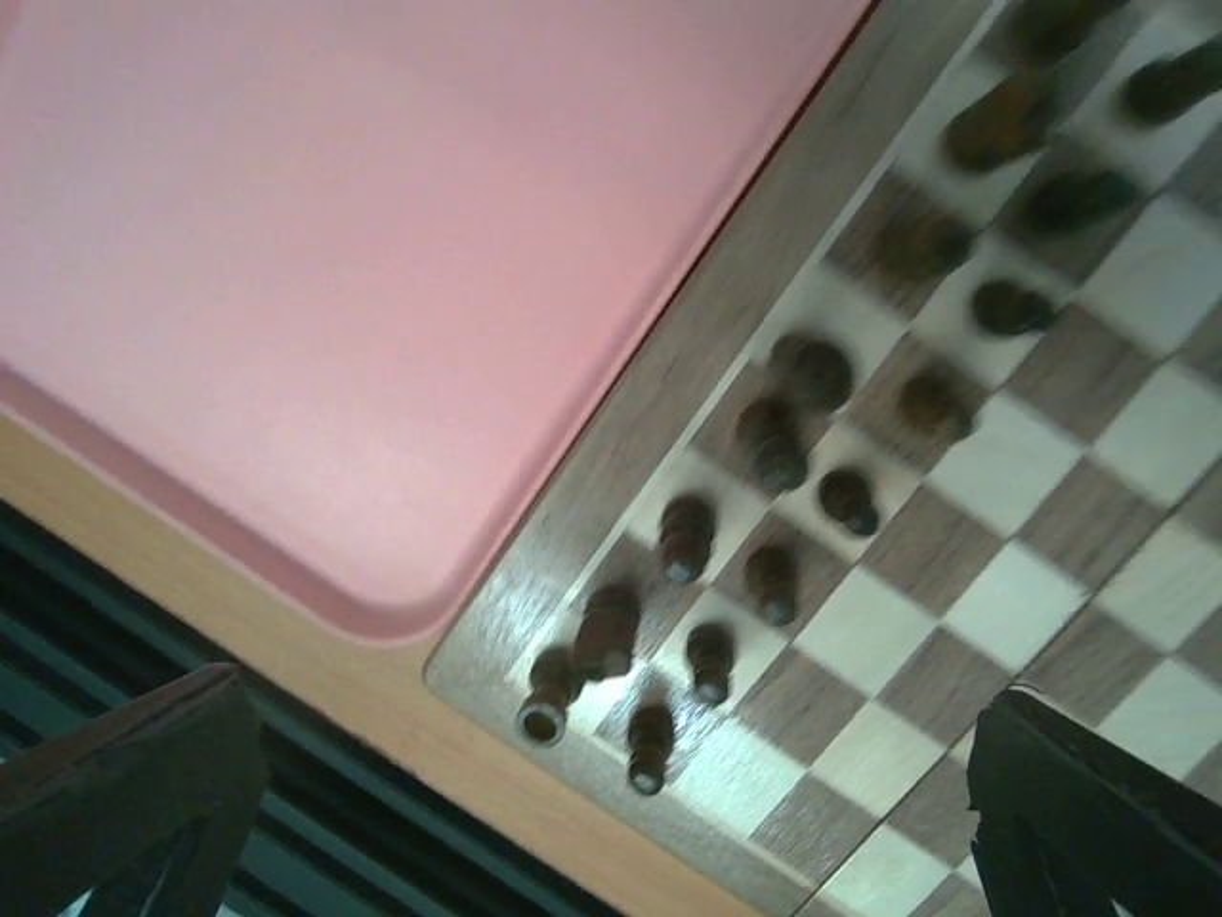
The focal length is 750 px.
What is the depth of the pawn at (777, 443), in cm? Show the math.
True span ≈ 1.2 cm
Opposite edges: (749, 457), (797, 434)
Apparent span = sqrt((797 - 749)^2 + (457 - 434)^2) = 53 px
Distance from the camera = focal length * true span / apparent span = 750 * 1.2 / 53 = 17.0 cm
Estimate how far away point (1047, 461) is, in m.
0.205
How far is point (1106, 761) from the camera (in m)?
0.069
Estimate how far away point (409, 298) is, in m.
0.237
